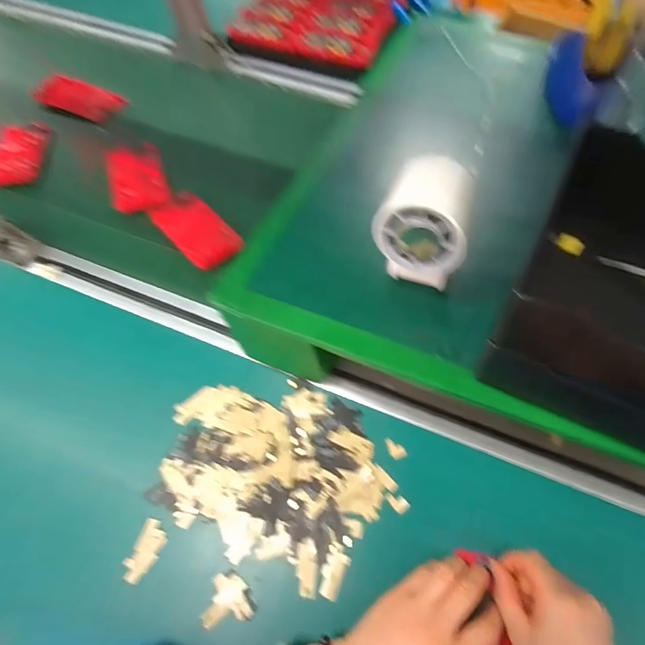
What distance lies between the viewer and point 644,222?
361 mm

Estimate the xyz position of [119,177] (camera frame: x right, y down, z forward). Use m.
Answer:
(-0.253, -0.182, 0.591)

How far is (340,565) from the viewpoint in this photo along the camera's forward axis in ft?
1.102

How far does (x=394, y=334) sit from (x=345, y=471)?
138 mm

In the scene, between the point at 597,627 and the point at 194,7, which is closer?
the point at 597,627

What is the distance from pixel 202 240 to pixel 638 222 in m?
0.469

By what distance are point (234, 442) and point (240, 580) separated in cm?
11.6

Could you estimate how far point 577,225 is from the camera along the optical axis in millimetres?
405

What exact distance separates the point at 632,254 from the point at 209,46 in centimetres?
69.9

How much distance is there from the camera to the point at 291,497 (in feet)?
1.189

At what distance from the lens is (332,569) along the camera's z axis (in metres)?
0.335

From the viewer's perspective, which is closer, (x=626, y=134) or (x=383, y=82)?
(x=626, y=134)

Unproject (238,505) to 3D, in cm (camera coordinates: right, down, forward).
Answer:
(-7.1, 16.4, 36.5)

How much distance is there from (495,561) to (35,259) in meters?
0.587

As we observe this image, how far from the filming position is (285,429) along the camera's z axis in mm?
397

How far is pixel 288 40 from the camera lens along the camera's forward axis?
721 millimetres

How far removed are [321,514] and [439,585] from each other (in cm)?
11.7

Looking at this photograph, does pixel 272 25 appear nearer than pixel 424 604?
No

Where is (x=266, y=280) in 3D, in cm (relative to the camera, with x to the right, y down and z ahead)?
(-4.4, -3.3, 36.6)

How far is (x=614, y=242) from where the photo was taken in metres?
0.380

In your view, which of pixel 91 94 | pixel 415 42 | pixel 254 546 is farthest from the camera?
pixel 91 94

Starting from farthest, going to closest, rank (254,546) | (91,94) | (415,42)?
(91,94), (415,42), (254,546)

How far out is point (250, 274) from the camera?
0.371m
